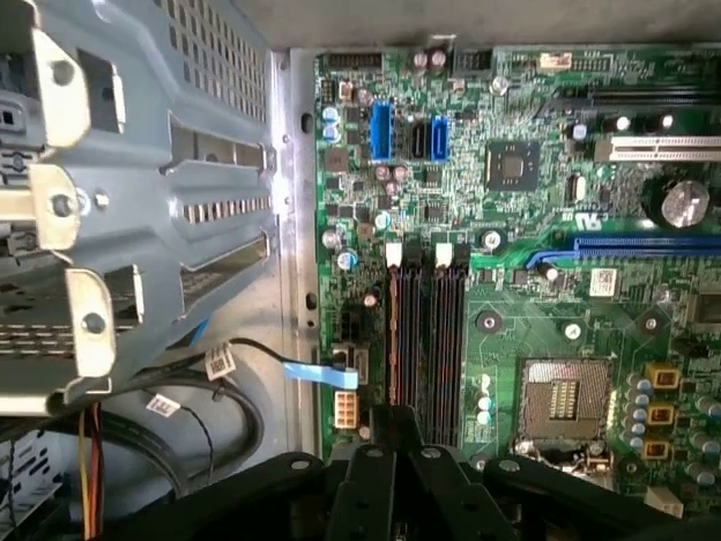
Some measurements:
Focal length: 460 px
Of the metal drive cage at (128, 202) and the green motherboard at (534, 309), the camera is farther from the green motherboard.
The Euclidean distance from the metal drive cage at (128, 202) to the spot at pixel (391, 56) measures 14.5 centimeters.
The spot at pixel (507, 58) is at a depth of 19.5 centimeters.
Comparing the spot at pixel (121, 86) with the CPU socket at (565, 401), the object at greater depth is the CPU socket at (565, 401).
